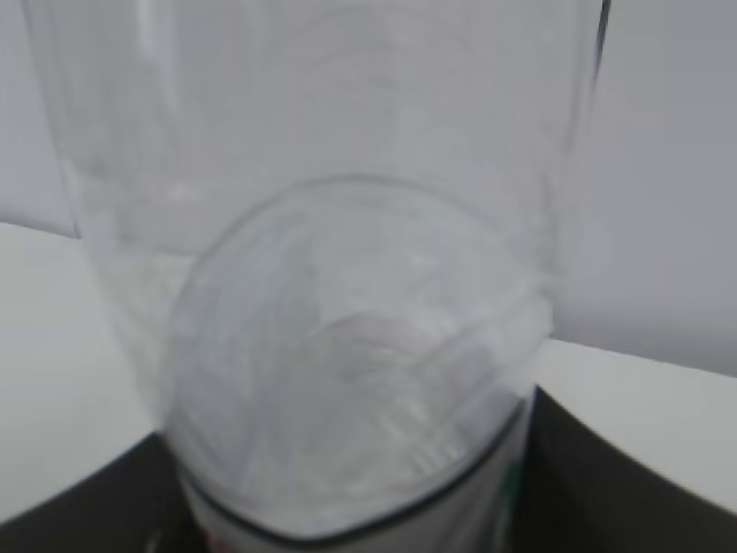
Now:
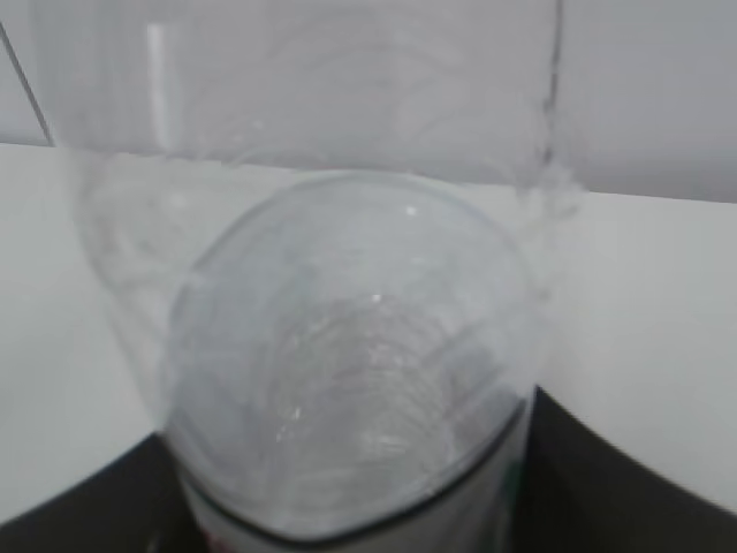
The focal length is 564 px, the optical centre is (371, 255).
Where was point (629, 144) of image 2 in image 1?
[615, 309]
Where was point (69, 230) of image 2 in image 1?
[76, 325]
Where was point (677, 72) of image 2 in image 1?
[661, 252]
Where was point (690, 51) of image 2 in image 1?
[672, 236]
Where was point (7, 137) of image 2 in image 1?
[29, 222]
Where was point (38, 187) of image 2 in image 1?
[52, 276]
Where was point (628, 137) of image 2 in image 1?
[614, 302]
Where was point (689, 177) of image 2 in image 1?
[669, 346]
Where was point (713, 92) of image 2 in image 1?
[692, 274]
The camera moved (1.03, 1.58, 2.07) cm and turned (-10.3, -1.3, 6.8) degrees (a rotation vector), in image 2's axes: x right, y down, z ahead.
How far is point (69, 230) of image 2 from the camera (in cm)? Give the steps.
In image 1: (76, 325)
Lens distortion: small
Corrected for the turn = (76, 325) rotated by (10.3, 1.3, -6.8) degrees = (99, 256)
Disparity in x = 99 − 69 = 30 px
Pixels from centre = 99 − 371 = -272 px
Depth = (focal length × move right − pixels from centre × move ahead) ÷ disparity = (564 × 1.03 − (-272) × 2.07) ÷ 30 = (580.92 − (-563.04)) ÷ 30 = 1143.96 ÷ 30 = 38.1 cm
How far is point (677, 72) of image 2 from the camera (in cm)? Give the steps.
In image 1: (661, 252)
Lens distortion: small
Corrected for the turn = (661, 252) rotated by (10.3, 1.3, -6.8) degrees = (676, 112)
Disparity in y = 112 − 72 = 40 px
Pixels from centre = 112 − 255 = -143 px
Depth = (focal length × move down − pixels from centre × move ahead) ÷ disparity = (564 × 1.58 − (-143) × 2.07) ÷ 40 = (891.12 − (-296.01)) ÷ 40 = 1187.13 ÷ 40 = 29.7 cm
